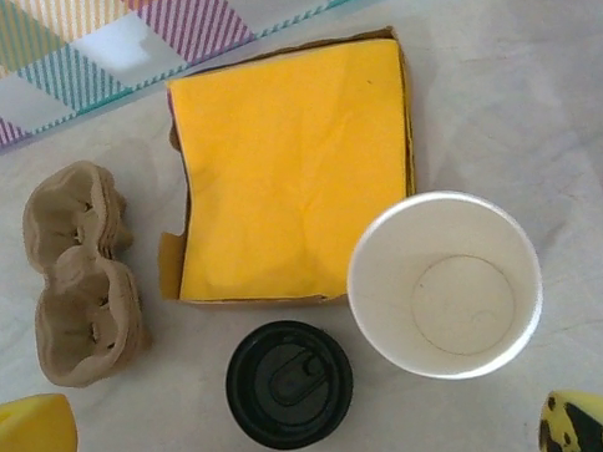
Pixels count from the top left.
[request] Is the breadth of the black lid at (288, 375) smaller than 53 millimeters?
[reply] No.
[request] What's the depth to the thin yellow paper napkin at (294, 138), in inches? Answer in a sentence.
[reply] Along the camera's viewing axis, the thin yellow paper napkin at (294, 138) is 16.0 inches out.
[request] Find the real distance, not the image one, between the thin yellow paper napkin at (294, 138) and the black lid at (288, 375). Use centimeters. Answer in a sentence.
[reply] The estimated distance from the black lid at (288, 375) to the thin yellow paper napkin at (294, 138) is 19.0 centimeters.
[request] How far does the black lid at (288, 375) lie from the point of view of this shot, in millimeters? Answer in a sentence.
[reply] The camera is separated from the black lid at (288, 375) by 369 millimeters.
